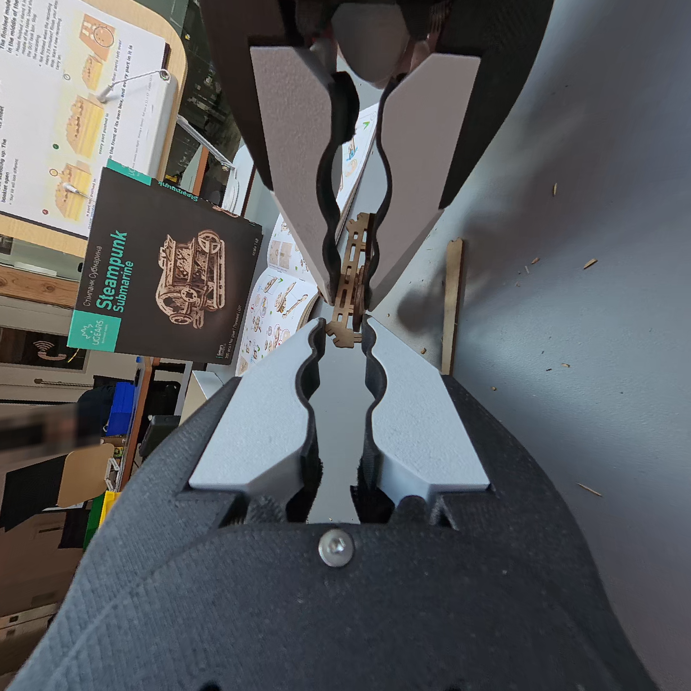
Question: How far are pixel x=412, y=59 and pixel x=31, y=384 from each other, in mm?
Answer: 5156 mm

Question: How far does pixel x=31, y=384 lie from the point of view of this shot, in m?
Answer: Maybe 3.510 m.

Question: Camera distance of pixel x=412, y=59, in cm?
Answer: Maybe 9.4 cm.

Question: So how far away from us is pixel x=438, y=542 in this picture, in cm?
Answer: 5.1 cm from the camera.

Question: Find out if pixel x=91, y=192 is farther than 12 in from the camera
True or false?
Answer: True

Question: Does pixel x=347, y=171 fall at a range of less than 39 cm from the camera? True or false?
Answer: True

